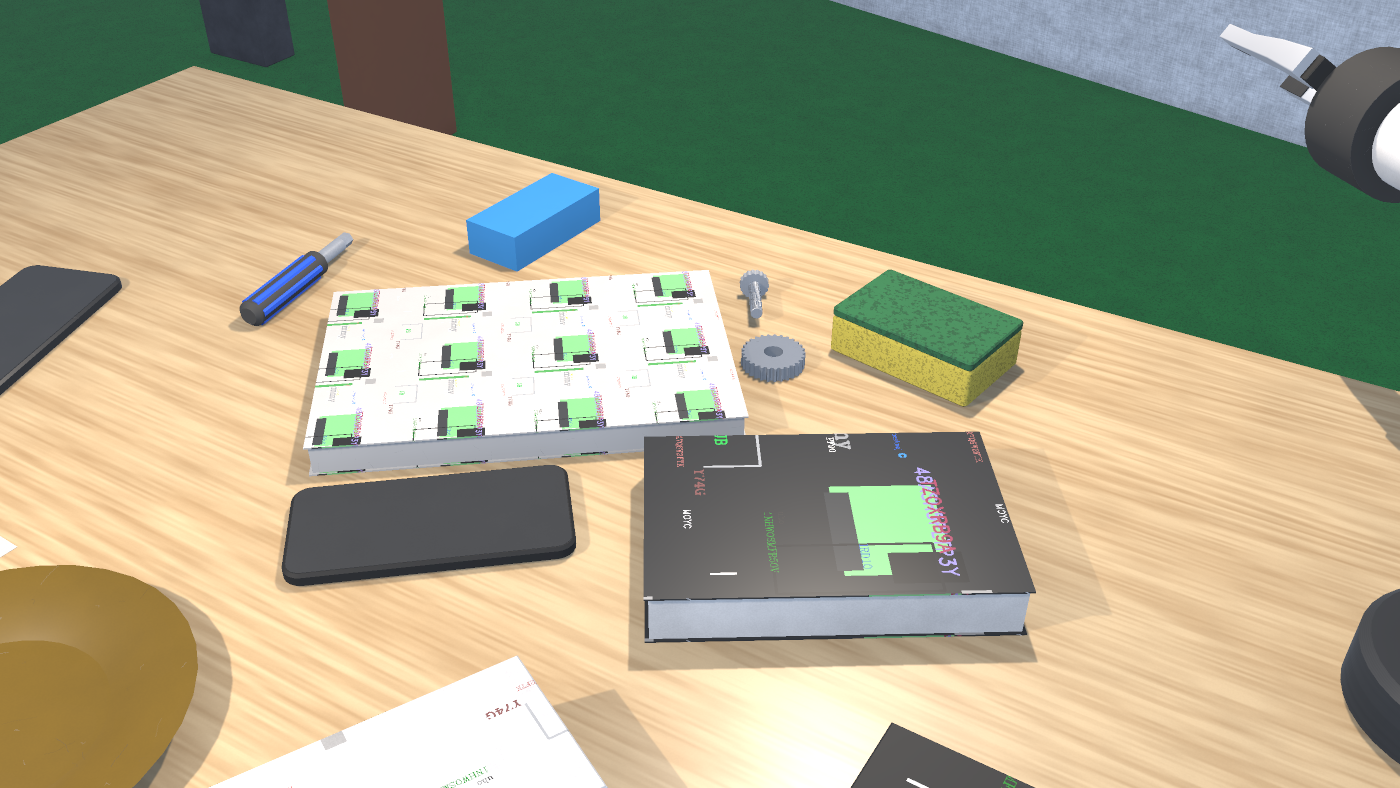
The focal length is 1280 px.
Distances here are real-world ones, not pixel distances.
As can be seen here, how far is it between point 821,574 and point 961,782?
0.583 ft

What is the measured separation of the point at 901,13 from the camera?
3.81m

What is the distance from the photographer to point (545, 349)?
2.517ft

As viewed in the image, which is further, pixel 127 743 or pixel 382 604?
pixel 382 604

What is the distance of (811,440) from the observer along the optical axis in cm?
68.2

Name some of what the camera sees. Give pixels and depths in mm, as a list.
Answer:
- book (828, 538): 618 mm

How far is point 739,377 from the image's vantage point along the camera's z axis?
2.555 ft

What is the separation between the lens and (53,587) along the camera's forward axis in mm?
609

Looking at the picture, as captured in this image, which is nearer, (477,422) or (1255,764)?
(1255,764)

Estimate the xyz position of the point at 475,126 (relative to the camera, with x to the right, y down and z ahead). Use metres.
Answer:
(-0.556, -0.662, 3.179)

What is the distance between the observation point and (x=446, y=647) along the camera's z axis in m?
0.60

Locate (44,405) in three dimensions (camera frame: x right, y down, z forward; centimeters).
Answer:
(-38.3, 0.7, 75.0)

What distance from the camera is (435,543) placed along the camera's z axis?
0.64m

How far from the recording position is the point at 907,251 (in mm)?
2676

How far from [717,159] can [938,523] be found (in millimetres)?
2485

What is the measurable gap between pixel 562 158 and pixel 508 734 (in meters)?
2.63

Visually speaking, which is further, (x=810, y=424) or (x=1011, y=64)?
(x=1011, y=64)

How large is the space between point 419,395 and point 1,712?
262 millimetres
